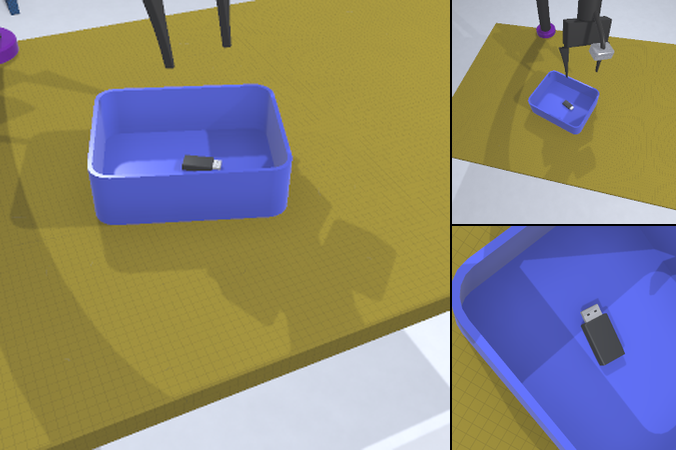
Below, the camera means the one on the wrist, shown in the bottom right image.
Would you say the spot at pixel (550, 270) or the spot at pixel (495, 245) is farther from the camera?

Looks like the spot at pixel (550, 270).

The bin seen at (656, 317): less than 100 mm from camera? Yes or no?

no

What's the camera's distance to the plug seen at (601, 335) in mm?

Its depth is about 214 mm.

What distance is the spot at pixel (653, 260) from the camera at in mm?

The spot at pixel (653, 260) sits about 241 mm away.

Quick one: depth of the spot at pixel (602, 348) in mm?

That's 213 mm.

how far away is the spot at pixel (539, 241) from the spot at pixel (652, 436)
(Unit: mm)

I get 173 mm.

